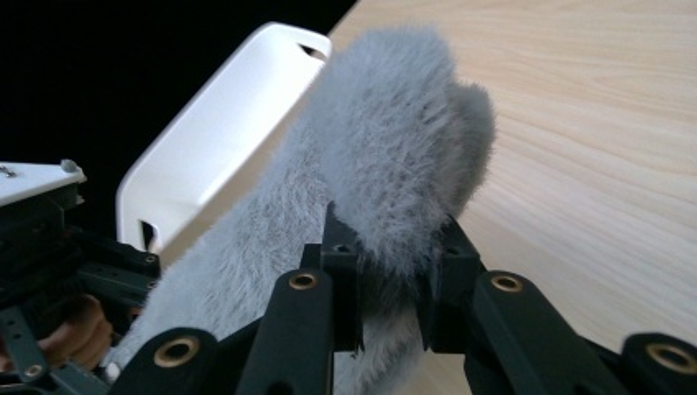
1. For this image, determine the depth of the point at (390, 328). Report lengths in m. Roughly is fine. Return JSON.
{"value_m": 0.09}
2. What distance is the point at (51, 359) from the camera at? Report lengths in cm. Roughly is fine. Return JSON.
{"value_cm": 21}
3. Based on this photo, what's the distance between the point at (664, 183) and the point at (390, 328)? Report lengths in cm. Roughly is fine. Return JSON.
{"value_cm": 20}
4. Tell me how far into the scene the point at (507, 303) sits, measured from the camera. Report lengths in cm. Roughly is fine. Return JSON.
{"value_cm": 7}
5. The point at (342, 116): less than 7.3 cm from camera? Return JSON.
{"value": false}
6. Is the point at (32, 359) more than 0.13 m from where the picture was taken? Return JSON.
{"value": true}
